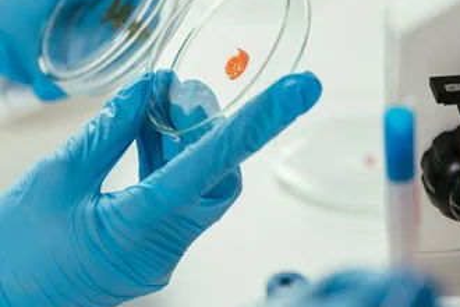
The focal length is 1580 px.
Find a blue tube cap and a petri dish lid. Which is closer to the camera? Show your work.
Blue tube cap: pixel (399, 144), depth ≈ 57.8 cm
Petri dish lid: pixel (227, 45), depth ≈ 72.2 cm
Compare the depths: 57.8 < 72.2
Closer to the camera: blue tube cap
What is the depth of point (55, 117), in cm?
95.0
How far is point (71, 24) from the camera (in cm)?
91.9
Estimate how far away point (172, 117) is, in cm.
72.6
